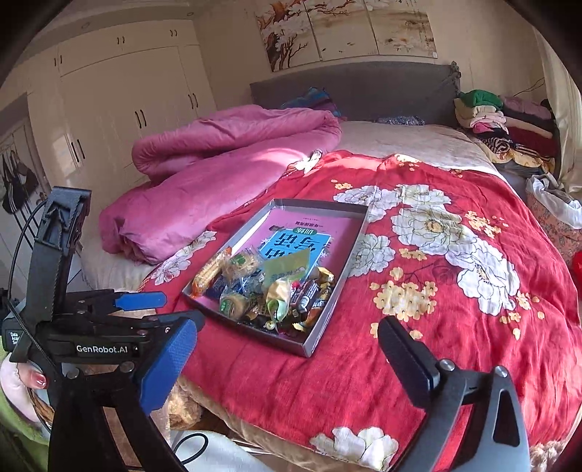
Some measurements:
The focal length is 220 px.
Verify: the spot at pixel [177, 81] has smaller depth from the camera than the spot at pixel [382, 361].
No.

Could you estimate how far the spot at pixel [114, 337] is from the camera?
The estimated depth of the spot at pixel [114, 337] from the camera is 9.1 cm.

the depth at the spot at pixel [332, 375]?
The spot at pixel [332, 375] has a depth from the camera of 21.3 cm.

